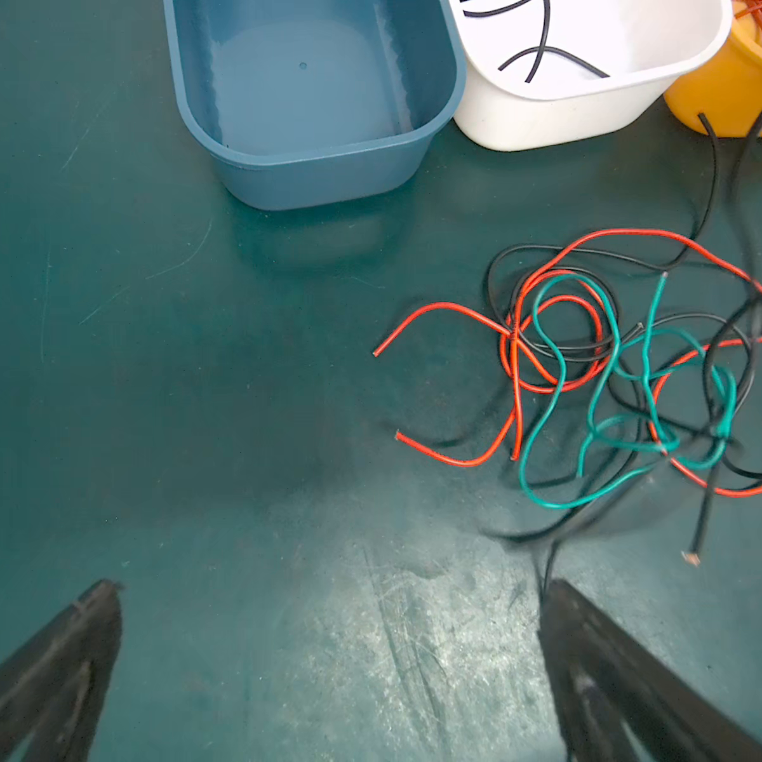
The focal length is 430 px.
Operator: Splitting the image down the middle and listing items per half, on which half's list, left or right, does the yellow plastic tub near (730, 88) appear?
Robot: right
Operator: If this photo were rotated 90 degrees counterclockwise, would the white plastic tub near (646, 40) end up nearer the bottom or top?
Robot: top
